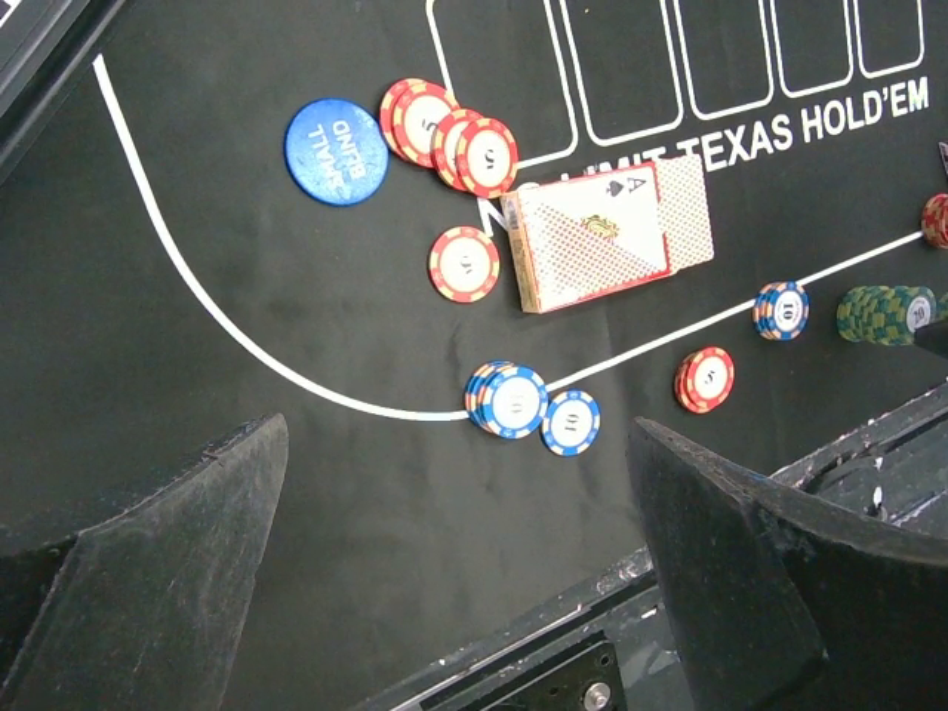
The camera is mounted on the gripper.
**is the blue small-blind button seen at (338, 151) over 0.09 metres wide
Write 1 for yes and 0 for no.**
0

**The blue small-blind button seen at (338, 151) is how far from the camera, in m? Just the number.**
0.275

